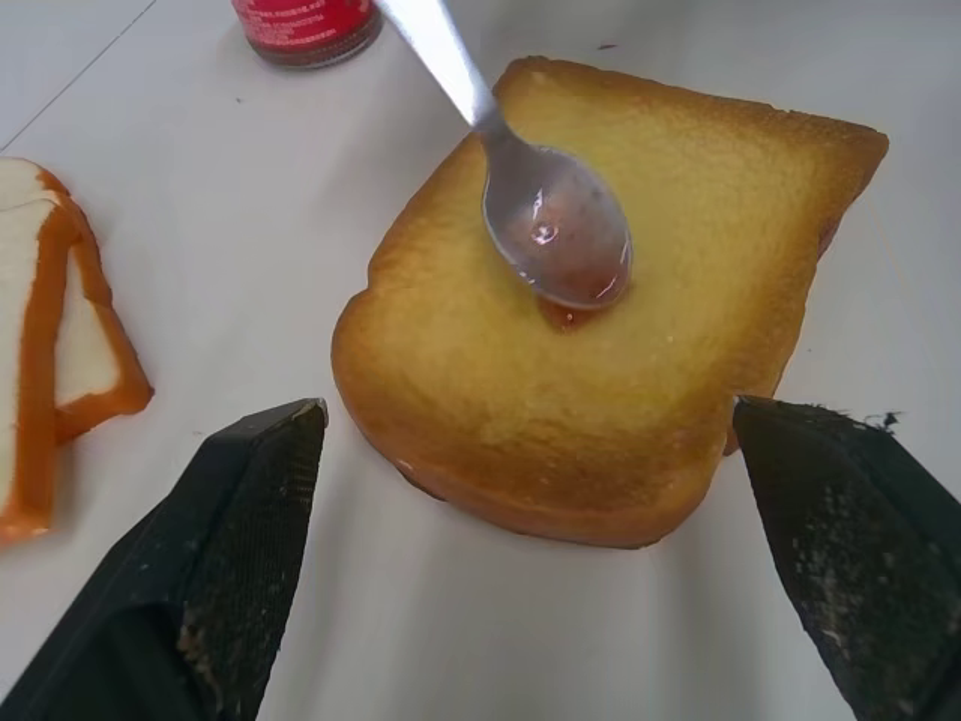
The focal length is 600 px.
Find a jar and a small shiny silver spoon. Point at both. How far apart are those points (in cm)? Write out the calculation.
Jar: pixel (295, 33), depth: about 22.8 cm
Small shiny silver spoon: pixel (556, 221), depth: about 12.8 cm
Difference in the image plane: about 13.2 cm
Depth difference = 22.8 - 12.8 = 10.0 cm
Straight-line distance = sqrt(difference in the image plane^2 + depth difference^2) = sqrt(13.2^2 + 10.0^2) = 16.6 cm
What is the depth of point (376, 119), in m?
0.230
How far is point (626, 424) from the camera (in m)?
0.123
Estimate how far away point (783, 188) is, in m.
0.149
